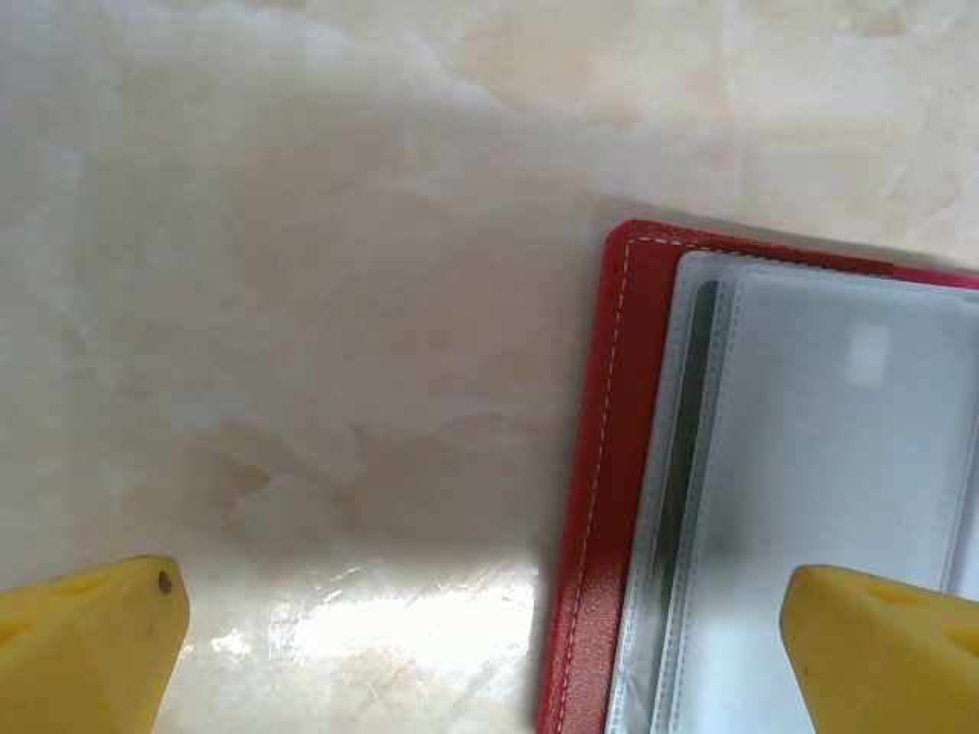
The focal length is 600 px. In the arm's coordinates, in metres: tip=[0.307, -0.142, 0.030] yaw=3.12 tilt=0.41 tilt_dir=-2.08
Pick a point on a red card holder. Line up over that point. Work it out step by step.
Red card holder: pixel (644, 251)
Spot straight below the gripper: (464, 547)
Error right in the image: about 0.031 m
Error up in the image: about 0.055 m
Image right, in the arm's axes = (cos(yaw), sin(yaw)) = (cos(3.12), sin(3.12)) = (-1.000, 0.022)
Image up, in the arm's axes = (-sin(yaw), cos(yaw)) = (-0.022, -1.000)
Move = error right * image right + error up * image up = 0.031 * (-1.000, 0.022) + 0.055 * (-0.022, -1.000) = (-0.032, -0.054) m
Target = tip + move = (0.307, -0.142) + (-0.032, -0.054) = (0.275, -0.196) m
Length of the move = sqrt((-0.032)^2 + (-0.054)^2) = 0.063 m
Lined up before moving (within 0.02 m)? 0.063 >= 0.02, so no
